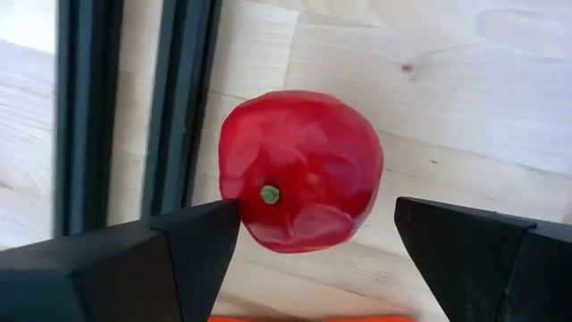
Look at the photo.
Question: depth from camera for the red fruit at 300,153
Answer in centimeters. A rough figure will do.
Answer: It's 9 centimeters away.

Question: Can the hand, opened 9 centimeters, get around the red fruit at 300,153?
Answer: Yep

